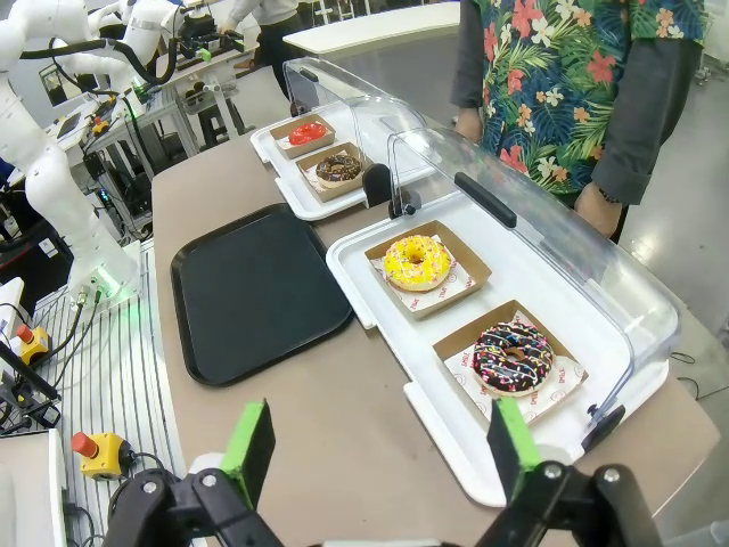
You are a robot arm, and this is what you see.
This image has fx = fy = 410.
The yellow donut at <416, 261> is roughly 9.3 centimetres across.
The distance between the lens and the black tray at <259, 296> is 62.7 centimetres.
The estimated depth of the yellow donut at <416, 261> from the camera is 58.2 centimetres.
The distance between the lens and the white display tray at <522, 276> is 55.7 centimetres.
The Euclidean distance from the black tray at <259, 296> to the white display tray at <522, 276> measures 39.6 centimetres.
